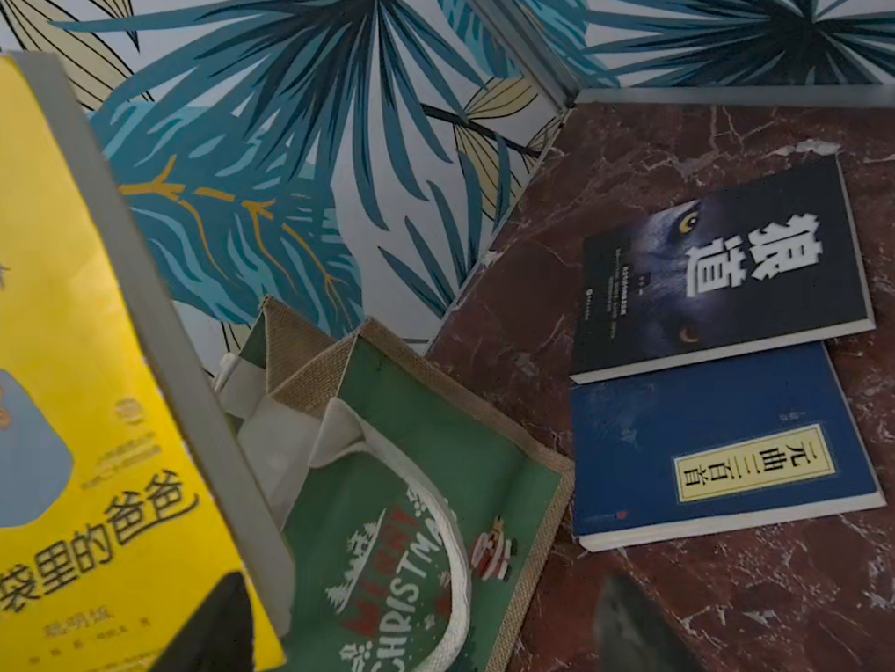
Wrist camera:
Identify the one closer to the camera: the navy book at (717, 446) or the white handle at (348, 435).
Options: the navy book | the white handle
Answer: the white handle
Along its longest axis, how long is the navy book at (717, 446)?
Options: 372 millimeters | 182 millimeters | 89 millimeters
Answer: 182 millimeters
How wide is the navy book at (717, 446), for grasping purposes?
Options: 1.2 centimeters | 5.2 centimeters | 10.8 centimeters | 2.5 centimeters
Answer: 10.8 centimeters
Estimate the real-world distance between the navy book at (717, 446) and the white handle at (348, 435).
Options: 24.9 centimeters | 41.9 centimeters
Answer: 24.9 centimeters
